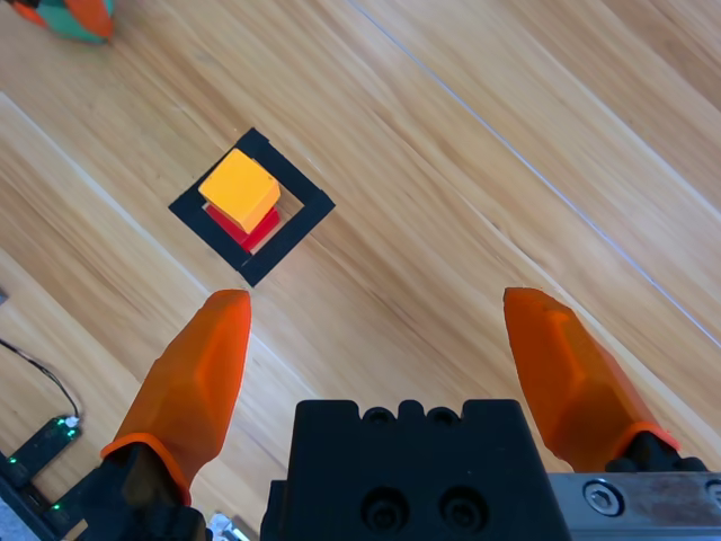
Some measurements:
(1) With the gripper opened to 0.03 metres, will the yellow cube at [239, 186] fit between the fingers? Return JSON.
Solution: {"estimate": false}
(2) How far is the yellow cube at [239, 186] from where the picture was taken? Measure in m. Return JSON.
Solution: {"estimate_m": 0.305}
